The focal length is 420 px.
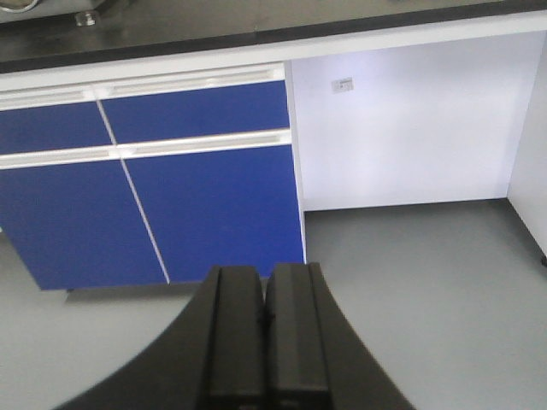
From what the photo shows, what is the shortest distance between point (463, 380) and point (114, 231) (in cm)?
90.9

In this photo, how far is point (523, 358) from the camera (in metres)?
0.975

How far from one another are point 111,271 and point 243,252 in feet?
1.280

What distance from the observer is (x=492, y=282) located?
1.155 meters

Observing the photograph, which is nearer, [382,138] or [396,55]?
[396,55]

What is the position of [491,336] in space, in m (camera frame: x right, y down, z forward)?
(0.542, 0.363, 1.027)

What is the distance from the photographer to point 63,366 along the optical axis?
112.7 centimetres

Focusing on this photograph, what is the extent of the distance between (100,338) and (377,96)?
3.388 ft

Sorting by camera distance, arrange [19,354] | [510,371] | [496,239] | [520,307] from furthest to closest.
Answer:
[496,239] > [19,354] > [520,307] > [510,371]

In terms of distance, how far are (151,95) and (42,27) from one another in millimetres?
379

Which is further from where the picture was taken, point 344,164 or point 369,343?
point 344,164

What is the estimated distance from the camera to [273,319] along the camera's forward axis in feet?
0.297

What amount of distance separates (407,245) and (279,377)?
1.312 meters

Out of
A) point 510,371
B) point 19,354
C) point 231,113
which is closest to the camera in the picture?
point 231,113

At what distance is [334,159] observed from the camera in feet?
4.377

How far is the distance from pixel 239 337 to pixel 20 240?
1258mm

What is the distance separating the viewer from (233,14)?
0.878m

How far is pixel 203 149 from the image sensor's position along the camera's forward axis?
93.9cm

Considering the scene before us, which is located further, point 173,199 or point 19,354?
point 19,354

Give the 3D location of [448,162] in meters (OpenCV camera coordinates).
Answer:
(0.565, -0.074, 1.322)

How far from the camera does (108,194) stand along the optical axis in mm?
1036

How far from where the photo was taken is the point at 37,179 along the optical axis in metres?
1.024

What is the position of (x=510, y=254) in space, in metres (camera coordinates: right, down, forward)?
(0.701, 0.197, 1.225)
